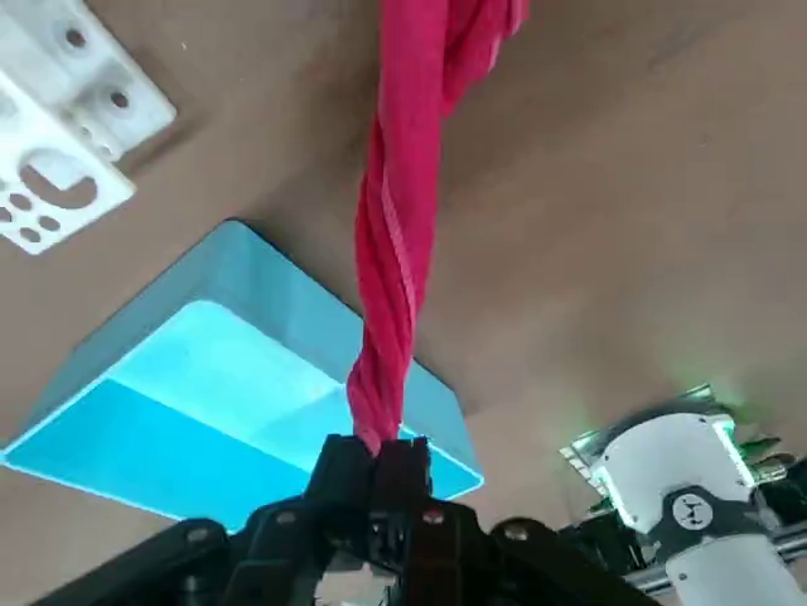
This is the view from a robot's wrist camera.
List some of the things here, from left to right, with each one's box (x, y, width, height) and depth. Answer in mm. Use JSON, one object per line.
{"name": "white perforated bracket", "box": [0, 0, 175, 255], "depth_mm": 282}
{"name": "blue plastic box", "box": [4, 221, 479, 309], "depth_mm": 478}

